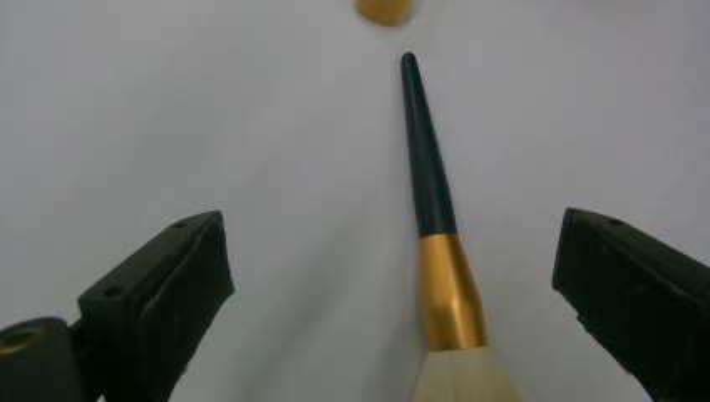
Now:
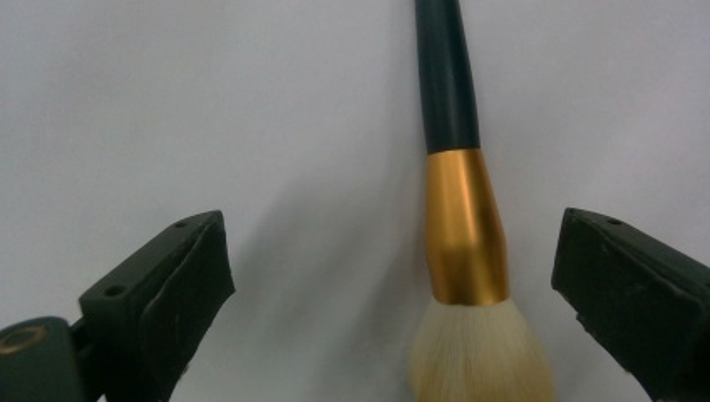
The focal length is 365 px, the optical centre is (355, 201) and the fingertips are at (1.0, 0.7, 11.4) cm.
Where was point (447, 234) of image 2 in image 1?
[435, 296]
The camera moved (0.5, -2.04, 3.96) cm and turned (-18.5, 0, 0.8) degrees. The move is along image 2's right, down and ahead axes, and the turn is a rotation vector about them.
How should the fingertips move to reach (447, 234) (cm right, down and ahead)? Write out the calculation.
Match in image 1: (435, 296)
Lens distortion: small
Without the rotation = (435, 296) rotated by (18.5, 0, -0.8) degrees = (433, 175)
Disparity in y = 175 - 234 = -59 px
Pixels from centre = 175 - 201 = -26 px
Depth = (focal length * move down - pixels from centre * move ahead) / disparity = (365 * (-2.04) - (-26) * 3.96) / (-59) = (-744.6 - (-102.96)) / (-59) = -641.64 / (-59) = 10.9 cm
Right of the camera = (x - centre x) * depth / focal length = (447 - 355) * 10.9 / 365 = 2.7 cm
Down from the camera = (y - centre y) * depth / focal length = (234 - 201) * 10.9 / 365 = 1.0 cm
From the fingertips = (right, down, depth) - fingertips = (2.7, 1.0, 10.9) - (1.0, 0.7, 11.4) = (1.7, 0.3, -0.5) cm
If I closed now, would that point be between the fingertips? yes
